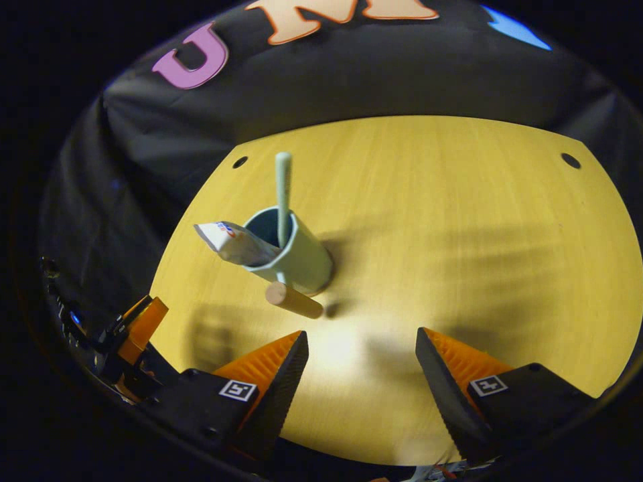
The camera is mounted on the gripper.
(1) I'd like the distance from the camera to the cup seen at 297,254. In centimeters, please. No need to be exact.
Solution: 20 centimeters
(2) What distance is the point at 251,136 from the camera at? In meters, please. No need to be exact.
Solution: 0.60 meters
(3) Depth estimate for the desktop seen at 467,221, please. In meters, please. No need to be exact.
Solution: 0.23 meters
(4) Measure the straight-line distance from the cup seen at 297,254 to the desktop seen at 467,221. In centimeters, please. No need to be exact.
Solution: 22 centimeters
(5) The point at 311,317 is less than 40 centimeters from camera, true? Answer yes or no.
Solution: yes
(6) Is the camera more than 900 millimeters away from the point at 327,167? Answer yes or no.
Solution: no
